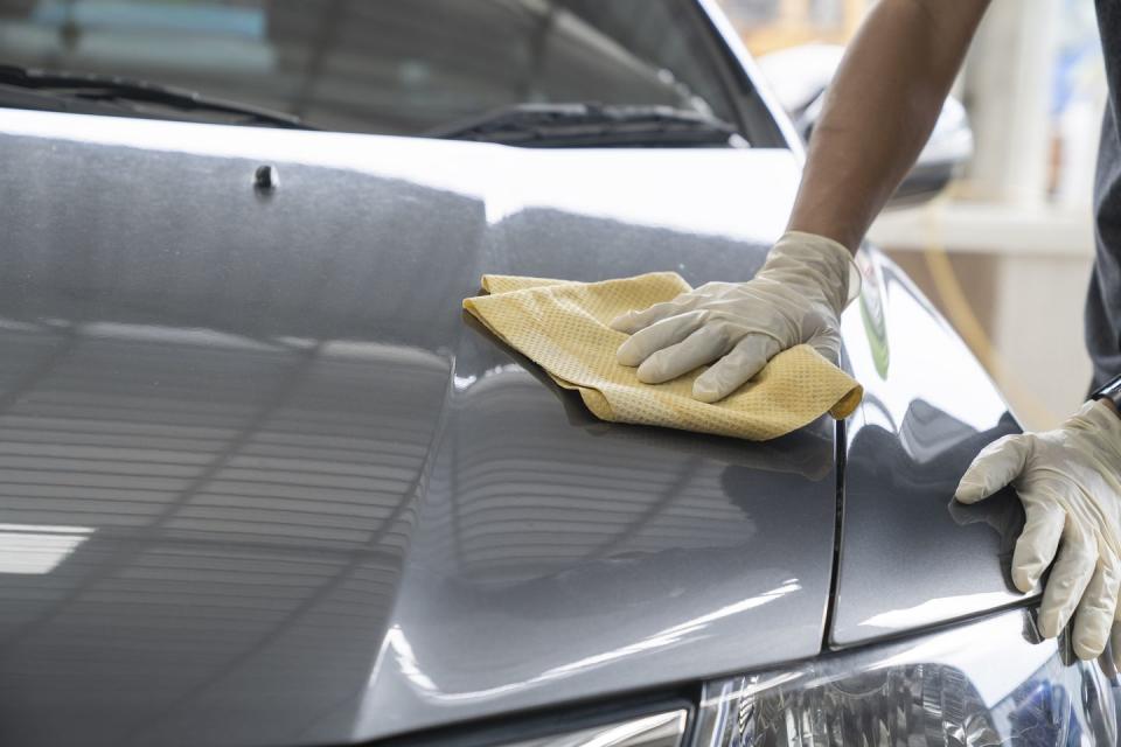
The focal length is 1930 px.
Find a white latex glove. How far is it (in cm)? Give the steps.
Position in the image: (744, 318)
Edge pixels: (622, 364), (858, 273)
Size in pixels = √((858 − 622)² + (364 − 273)²) = 253 px
Actual size ≈ 20.4 cm
Depth = focal length × actual size / size in pixels = 1930 × 20.4 / 253 = 155.6 cm
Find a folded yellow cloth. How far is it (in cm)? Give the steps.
Position in the image: (618, 388)
Edge pixels: (467, 300), (846, 416)
Size in pixels = √((846 − 467)² + (416 − 300)²) = 396 px
Actual size ≈ 30.2 cm
Depth = focal length × actual size / size in pixels = 1930 × 30.2 / 396 = 147.2 cm
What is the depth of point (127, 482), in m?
1.267
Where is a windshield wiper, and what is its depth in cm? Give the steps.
Position in the image: (594, 127)
Edge pixels: (429, 132), (735, 127)
Size in pixels = √((735 − 429)² + (132 − 127)²) = 306 px
Actual size ≈ 31.0 cm
Depth = focal length × actual size / size in pixels = 1930 × 31.0 / 306 = 195.5 cm
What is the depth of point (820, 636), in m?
1.273
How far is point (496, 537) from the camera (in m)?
1.274
